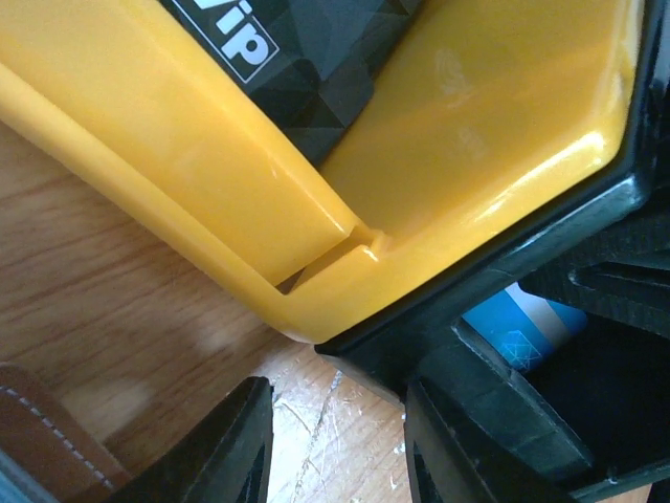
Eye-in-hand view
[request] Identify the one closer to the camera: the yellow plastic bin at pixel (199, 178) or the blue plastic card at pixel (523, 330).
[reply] the yellow plastic bin
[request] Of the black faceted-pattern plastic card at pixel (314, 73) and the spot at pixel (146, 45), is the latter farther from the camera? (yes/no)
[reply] no
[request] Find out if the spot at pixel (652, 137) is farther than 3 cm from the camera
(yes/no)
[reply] yes
